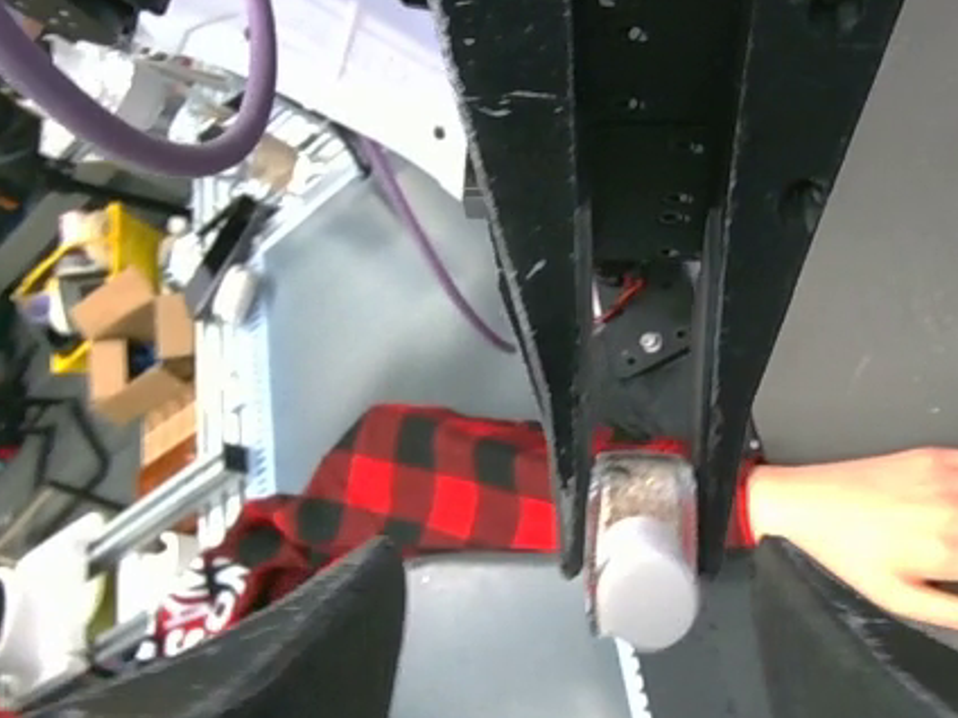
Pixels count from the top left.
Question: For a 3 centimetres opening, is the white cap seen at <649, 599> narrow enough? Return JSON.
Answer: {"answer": true}

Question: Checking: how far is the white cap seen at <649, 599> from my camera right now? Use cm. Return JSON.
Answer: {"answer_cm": 14.2}

